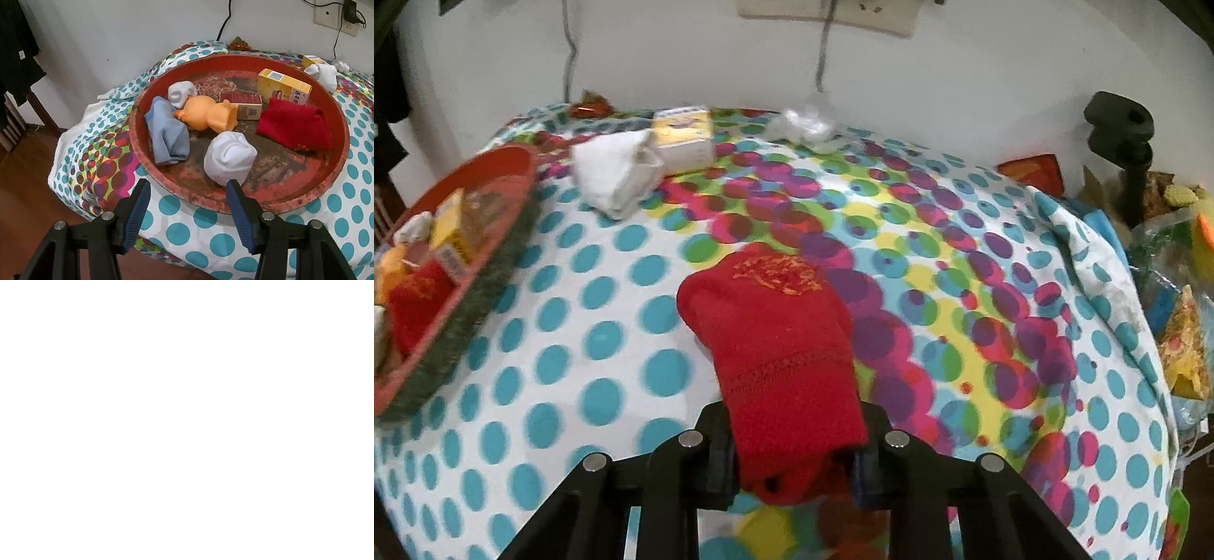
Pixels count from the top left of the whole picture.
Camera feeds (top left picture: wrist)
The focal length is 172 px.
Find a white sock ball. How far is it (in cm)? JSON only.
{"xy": [230, 158], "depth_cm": 15.0}
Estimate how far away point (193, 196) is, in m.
0.144
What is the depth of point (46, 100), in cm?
98.6
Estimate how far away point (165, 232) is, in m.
0.159
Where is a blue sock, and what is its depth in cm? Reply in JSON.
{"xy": [168, 139], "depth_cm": 19.2}
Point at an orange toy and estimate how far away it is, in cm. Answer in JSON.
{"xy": [207, 116], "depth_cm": 21.6}
